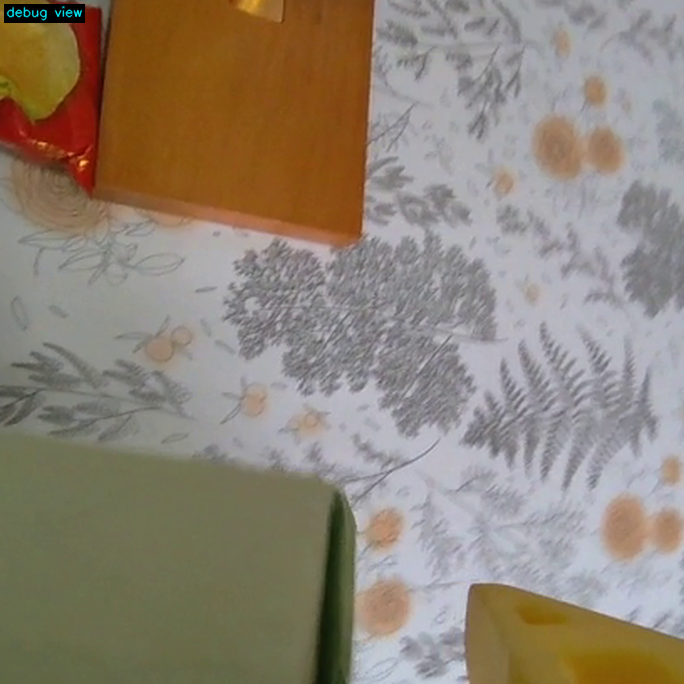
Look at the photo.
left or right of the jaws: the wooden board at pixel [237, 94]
Relative to my fingers, the wooden board at pixel [237, 94] is on my left.

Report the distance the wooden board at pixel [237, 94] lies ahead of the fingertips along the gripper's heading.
Along the gripper's pointing direction, the wooden board at pixel [237, 94] lies ahead of the fingertips by 239 mm.

